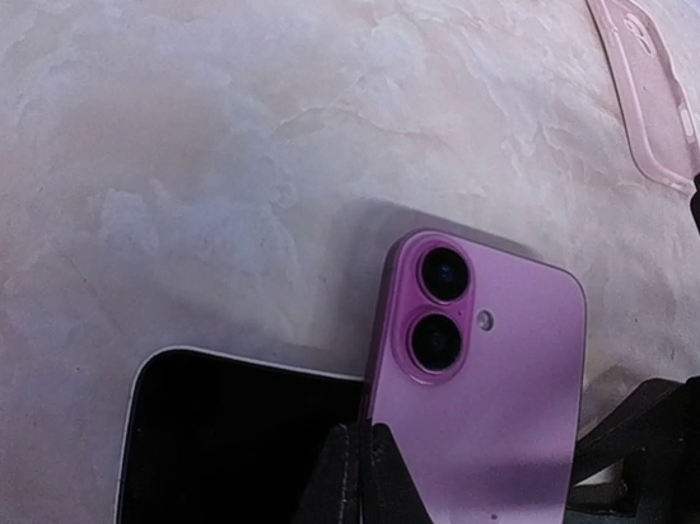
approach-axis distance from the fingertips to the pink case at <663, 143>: 15.6 centimeters
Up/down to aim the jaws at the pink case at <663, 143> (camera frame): up
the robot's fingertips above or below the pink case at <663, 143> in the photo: below
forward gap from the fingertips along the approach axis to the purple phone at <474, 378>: 1.8 centimeters
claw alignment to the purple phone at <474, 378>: right 3.0 centimeters / up 0.2 centimeters
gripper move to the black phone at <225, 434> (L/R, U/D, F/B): left 3.1 centimeters / up 0.1 centimeters / forward 0.0 centimeters
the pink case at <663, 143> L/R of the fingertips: right
